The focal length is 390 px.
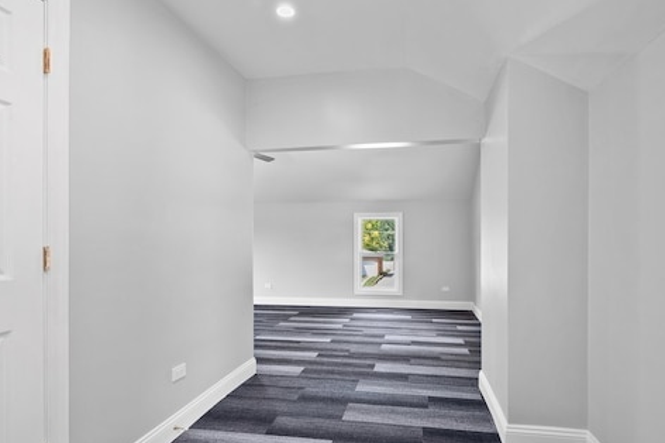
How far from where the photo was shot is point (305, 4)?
2.26 meters

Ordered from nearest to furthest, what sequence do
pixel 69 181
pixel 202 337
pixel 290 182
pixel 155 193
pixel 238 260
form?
pixel 69 181 < pixel 155 193 < pixel 202 337 < pixel 238 260 < pixel 290 182

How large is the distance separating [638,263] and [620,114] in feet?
2.17

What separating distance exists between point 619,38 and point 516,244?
1011 mm

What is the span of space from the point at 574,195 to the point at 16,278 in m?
2.46

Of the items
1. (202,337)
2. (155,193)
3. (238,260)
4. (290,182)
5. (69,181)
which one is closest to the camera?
(69,181)

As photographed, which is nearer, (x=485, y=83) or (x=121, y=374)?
(x=121, y=374)

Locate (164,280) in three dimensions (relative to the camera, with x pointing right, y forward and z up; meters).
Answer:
(-0.92, 2.20, -0.33)

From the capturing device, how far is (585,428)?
6.34ft

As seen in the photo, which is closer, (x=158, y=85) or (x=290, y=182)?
(x=158, y=85)

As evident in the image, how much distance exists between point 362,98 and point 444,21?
3.05 ft

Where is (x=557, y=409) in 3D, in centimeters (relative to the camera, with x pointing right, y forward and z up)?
(121, 197, -101)

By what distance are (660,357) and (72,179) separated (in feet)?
7.85

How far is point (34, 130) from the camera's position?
1.51 metres

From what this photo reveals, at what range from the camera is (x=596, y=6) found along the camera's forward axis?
5.29 ft

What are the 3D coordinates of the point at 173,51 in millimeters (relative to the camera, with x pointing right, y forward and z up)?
(-894, 2381, 956)

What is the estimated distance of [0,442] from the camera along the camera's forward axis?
1.33m

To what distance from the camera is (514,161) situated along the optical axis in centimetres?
209

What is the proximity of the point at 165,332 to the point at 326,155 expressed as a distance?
13.1ft

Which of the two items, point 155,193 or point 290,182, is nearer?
point 155,193

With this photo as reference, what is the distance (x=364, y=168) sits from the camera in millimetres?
6112

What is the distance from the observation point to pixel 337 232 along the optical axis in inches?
295

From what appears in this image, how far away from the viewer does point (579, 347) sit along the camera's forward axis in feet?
6.43
